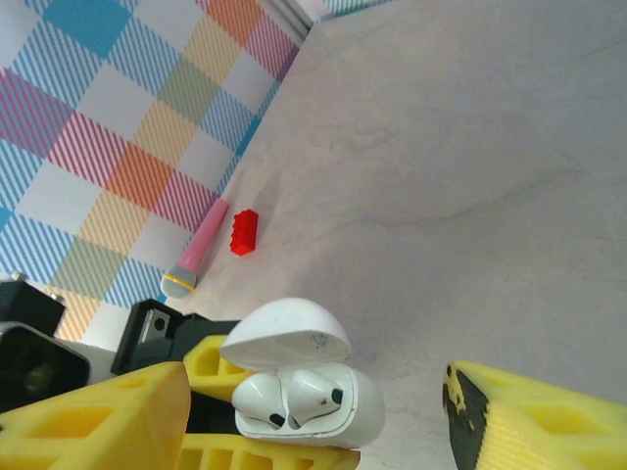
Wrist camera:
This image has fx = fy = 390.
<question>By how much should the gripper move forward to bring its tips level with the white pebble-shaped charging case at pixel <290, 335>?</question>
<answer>1.9 cm.</answer>
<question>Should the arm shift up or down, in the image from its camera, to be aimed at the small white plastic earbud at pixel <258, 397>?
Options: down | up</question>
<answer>down</answer>
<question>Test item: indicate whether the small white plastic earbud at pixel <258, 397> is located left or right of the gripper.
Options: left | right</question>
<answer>left</answer>
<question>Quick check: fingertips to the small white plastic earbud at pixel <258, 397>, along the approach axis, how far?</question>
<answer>1.6 cm.</answer>
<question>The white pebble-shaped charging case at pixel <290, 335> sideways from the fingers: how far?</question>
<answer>Left: 0.7 cm.</answer>
